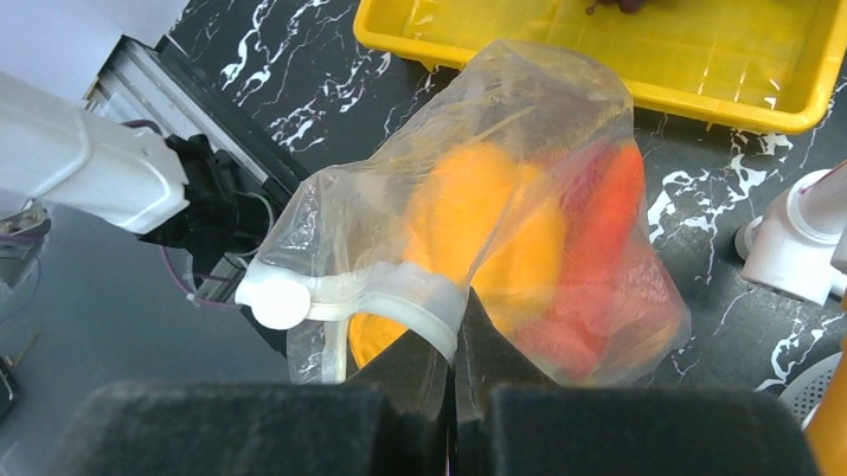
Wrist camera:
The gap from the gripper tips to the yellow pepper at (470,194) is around 30 mm.
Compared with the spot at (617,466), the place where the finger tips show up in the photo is higher.
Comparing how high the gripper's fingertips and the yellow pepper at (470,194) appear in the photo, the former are lower.
